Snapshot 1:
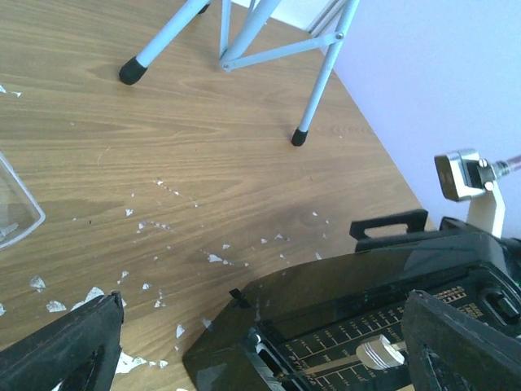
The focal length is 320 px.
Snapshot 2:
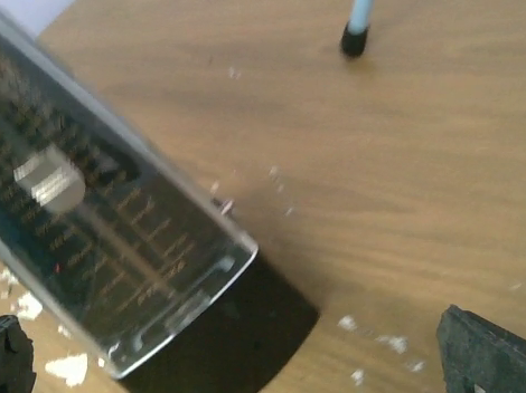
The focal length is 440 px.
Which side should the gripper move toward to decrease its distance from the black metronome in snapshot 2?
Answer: left
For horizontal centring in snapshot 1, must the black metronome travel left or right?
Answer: left
